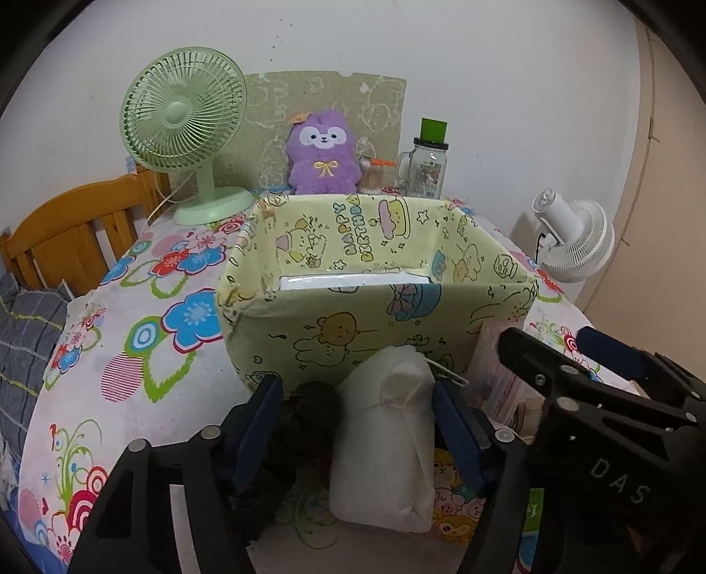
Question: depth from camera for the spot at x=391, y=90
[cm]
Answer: roughly 47 centimetres

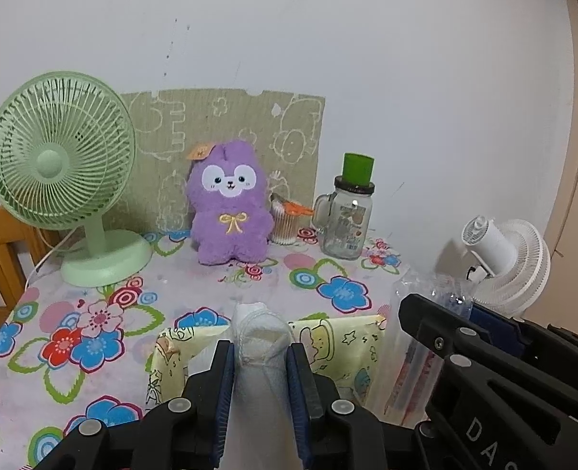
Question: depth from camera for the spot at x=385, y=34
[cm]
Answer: roughly 51 centimetres

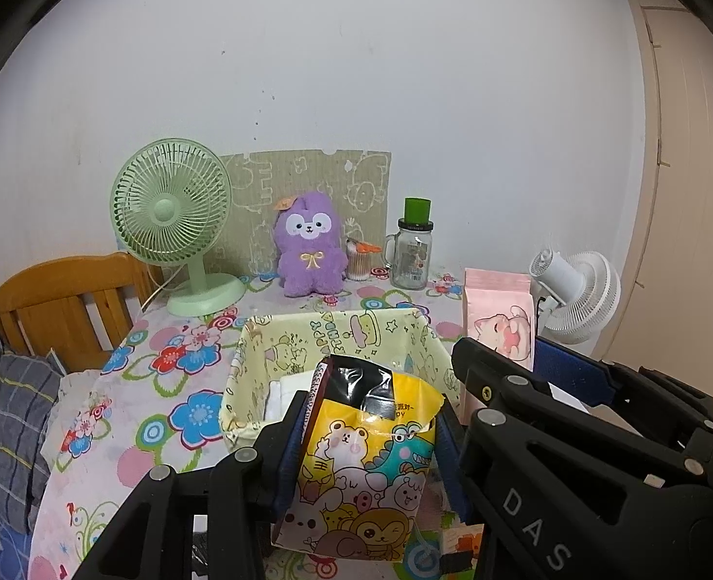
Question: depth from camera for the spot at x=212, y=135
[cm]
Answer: roughly 55 centimetres

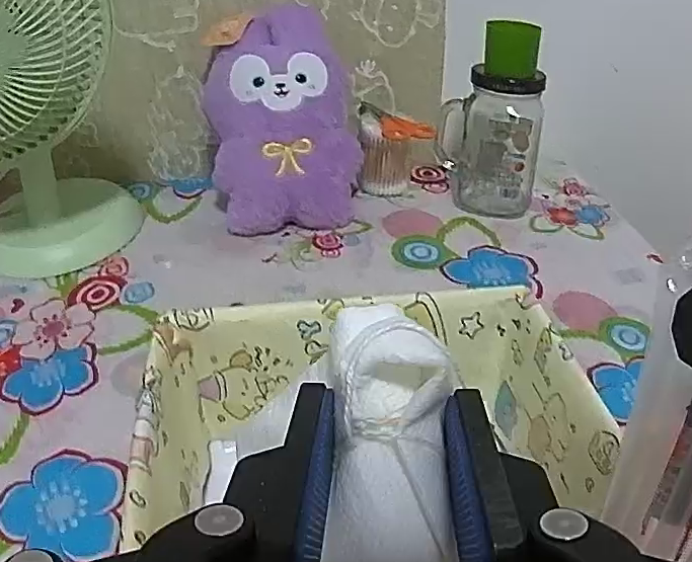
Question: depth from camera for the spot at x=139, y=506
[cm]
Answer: roughly 21 centimetres

